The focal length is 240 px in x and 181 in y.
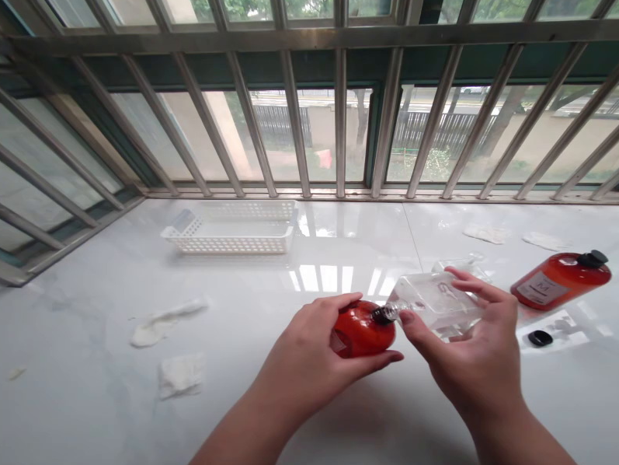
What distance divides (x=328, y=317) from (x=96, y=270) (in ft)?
1.875

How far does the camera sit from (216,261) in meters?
0.534

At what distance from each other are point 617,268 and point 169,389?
1.134 m

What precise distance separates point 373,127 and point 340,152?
4.39 inches

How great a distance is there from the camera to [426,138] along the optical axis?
0.530 metres

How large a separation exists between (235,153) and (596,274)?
91.65 inches

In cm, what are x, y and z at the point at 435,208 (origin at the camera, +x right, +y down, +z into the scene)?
(36.1, -9.2, 65.6)

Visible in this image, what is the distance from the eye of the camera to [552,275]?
0.313 meters

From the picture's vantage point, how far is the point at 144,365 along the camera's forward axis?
0.363m

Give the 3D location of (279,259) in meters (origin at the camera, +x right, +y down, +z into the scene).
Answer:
(-0.060, 0.075, 0.510)

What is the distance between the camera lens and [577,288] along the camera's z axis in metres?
0.300

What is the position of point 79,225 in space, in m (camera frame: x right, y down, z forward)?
(-0.569, -0.019, 0.664)

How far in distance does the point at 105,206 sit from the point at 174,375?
2.173 feet

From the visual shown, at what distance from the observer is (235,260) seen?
530mm

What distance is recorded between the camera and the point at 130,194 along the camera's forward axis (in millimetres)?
787

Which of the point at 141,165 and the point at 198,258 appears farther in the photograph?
the point at 141,165

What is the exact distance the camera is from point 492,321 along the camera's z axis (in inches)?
7.54

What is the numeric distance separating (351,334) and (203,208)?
20.82 inches

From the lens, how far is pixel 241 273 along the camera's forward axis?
1.596 feet
